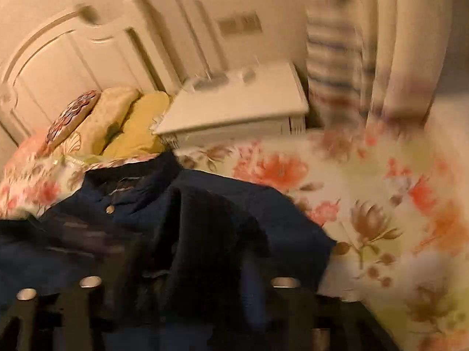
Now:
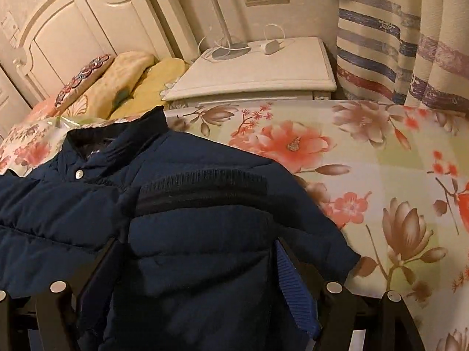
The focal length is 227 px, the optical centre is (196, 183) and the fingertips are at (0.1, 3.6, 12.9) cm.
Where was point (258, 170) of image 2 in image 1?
[259, 195]
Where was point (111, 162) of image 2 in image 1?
[142, 198]
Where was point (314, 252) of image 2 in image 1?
[305, 243]
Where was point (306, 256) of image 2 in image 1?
[296, 249]
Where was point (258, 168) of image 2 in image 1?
[259, 194]
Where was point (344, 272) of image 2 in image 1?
[327, 252]
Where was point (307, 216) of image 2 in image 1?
[297, 221]
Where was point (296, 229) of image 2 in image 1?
[288, 233]
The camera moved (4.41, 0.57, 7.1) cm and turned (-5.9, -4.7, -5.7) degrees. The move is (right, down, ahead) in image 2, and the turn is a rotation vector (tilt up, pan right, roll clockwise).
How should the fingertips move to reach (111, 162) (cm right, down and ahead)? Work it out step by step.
In image 1: (142, 198)
Lens distortion: too large to triangulate
Estimated depth ≈ 23.8 cm
Right of the camera ≈ -9.5 cm
Down from the camera ≈ -2.4 cm
From the fingertips = (right, down, depth) - fingertips = (-9.5, -2.4, 23.8) - (0.1, 3.6, 12.9) = (-9.6, -6.0, 10.9) cm
Between the fingers? no
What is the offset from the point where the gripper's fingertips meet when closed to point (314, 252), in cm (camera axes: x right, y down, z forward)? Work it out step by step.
In image 1: (305, 243)
Lens distortion: too large to triangulate
Estimated depth ≈ 11.8 cm
Right of the camera ≈ 7.1 cm
Down from the camera ≈ 4.1 cm
From the fingertips = (right, down, depth) - fingertips = (7.1, 4.1, 11.8) - (0.1, 3.6, 12.9) = (7.0, 0.5, -1.1) cm
Between the fingers? no
